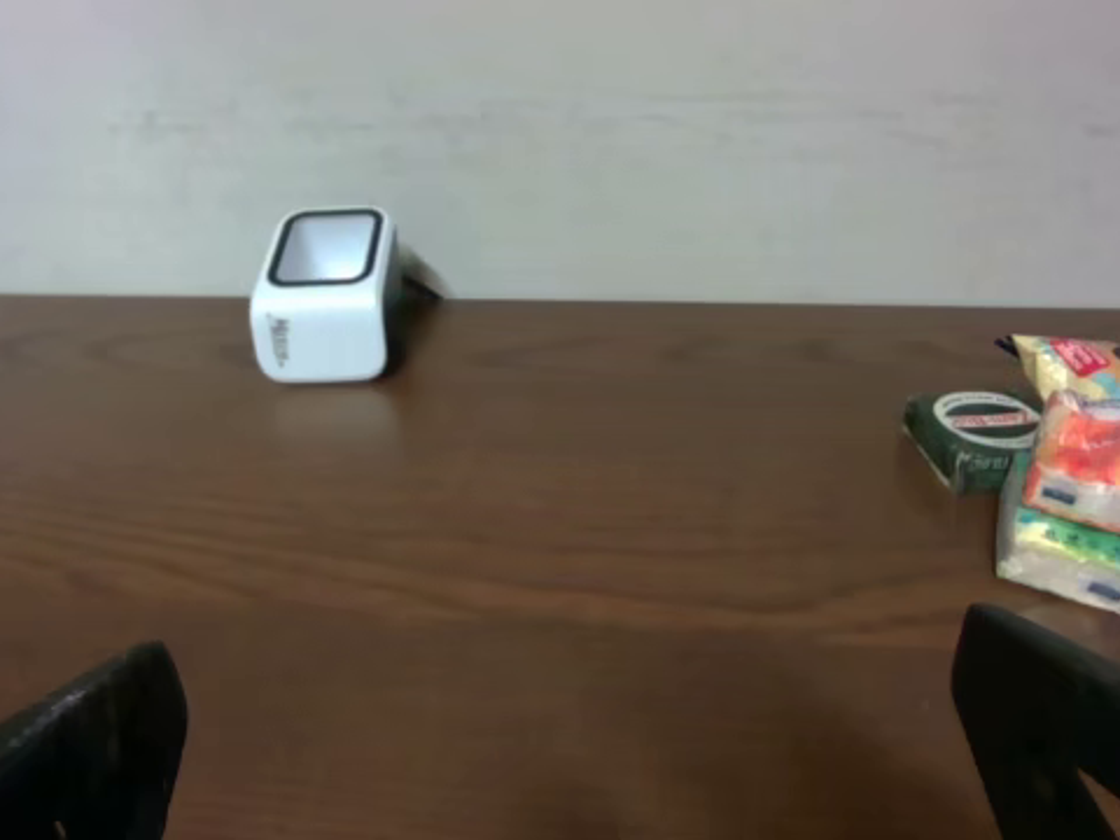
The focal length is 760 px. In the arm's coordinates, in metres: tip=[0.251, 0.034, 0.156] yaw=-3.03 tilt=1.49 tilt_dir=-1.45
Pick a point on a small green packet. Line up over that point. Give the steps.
Small green packet: at (1065, 558)
Spot straight below the gripper: below the picture
Gap right in the picture ≈ 0.211 m
Gap up in the picture ≈ 0.182 m
Picture right, in the arm's axes = (cos(yaw), sin(yaw)) = (cos(-3.03), sin(-3.03)) = (-0.994, -0.111)
Picture up, in the arm's axes = (-sin(yaw), cos(yaw)) = (0.111, -0.994)
Move = gap right * picture right + gap up * picture up = 0.211 * (-0.994, -0.111) + 0.182 * (0.111, -0.994) = (-0.190, -0.204) m
Target = tip + move = (0.251, 0.034) + (-0.190, -0.204) = (0.061, -0.170) m
Length of the move = sqrt((-0.190)^2 + (-0.204)^2) = 0.279 m
Lined up before the move (within 0.02 m)? 0.279 >= 0.02, so no
